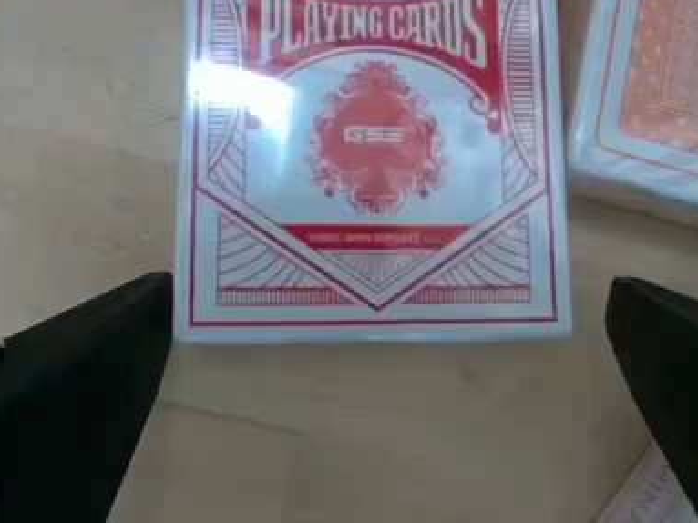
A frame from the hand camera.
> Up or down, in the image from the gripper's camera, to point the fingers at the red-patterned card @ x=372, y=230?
Up.
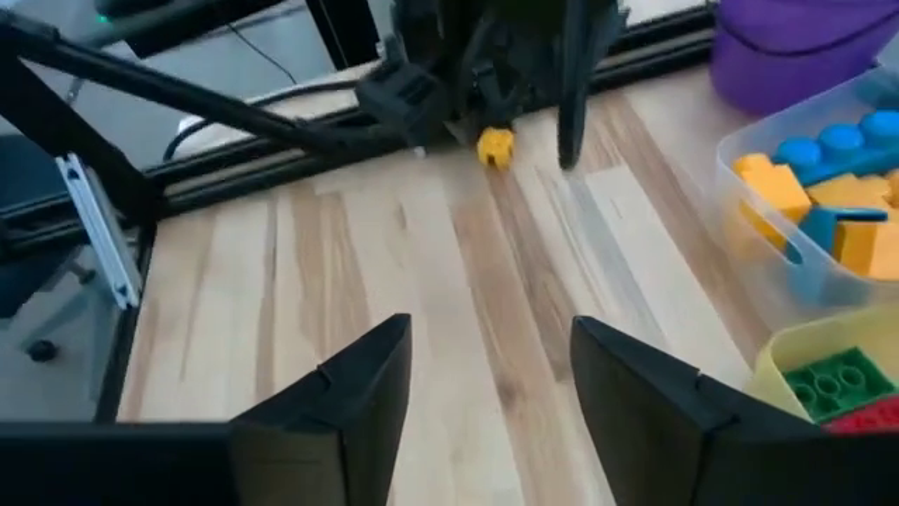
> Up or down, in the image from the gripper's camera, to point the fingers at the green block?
Down.
